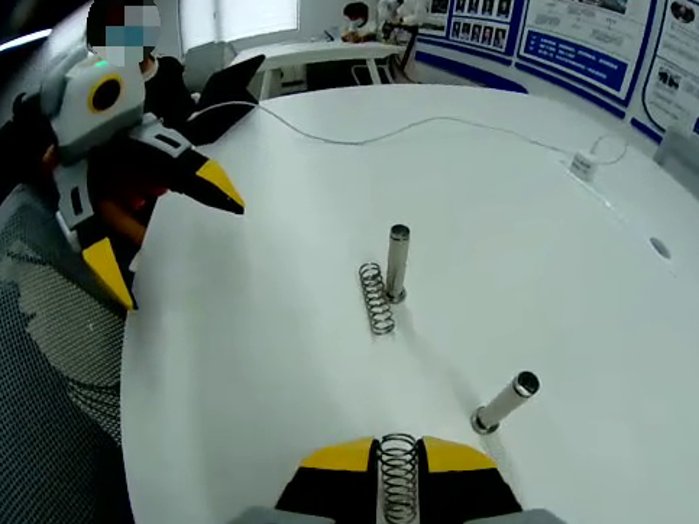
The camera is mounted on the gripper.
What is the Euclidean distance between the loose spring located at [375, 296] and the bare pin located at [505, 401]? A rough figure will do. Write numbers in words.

one hundred nineteen millimetres

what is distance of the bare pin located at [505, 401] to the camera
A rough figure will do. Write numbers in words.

one hundred nine millimetres

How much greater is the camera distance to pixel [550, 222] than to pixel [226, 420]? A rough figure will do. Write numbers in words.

one hundred twenty millimetres

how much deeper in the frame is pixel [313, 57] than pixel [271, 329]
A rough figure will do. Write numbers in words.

one thousand four hundred fifty millimetres

